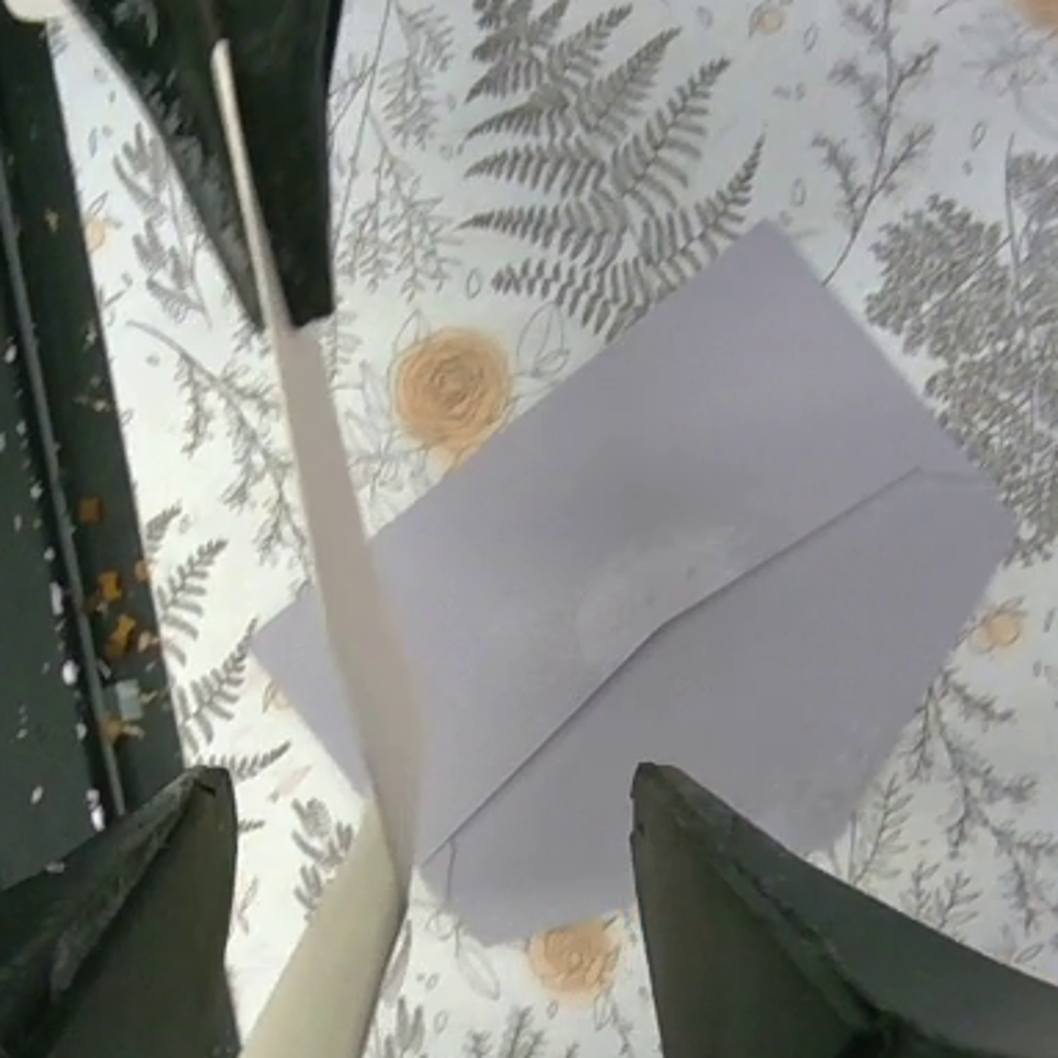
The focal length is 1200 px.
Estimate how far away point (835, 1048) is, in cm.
7.4
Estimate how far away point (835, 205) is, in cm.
38.5
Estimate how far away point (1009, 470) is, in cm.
37.6
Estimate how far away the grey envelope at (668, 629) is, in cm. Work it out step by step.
True size ≈ 16.9 cm
Opposite edges: (506, 428), (836, 836)
Apparent size = √((836 - 506)² + (836 - 428)²) = 525 px
Depth = focal length × true size / apparent size = 1200 × 16.9 / 525 = 38.6 cm
